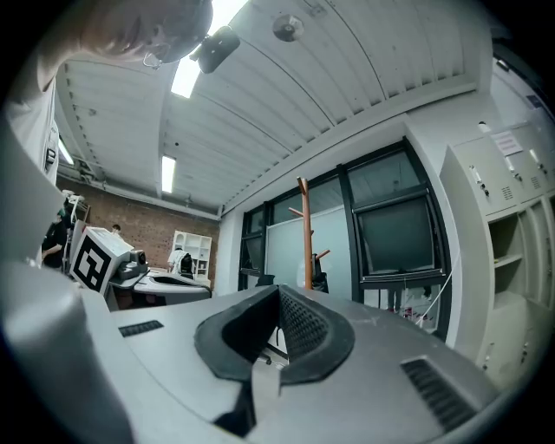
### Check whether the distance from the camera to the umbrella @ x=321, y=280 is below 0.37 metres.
nope

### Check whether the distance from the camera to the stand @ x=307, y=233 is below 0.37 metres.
nope

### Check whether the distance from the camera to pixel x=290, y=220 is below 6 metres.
yep

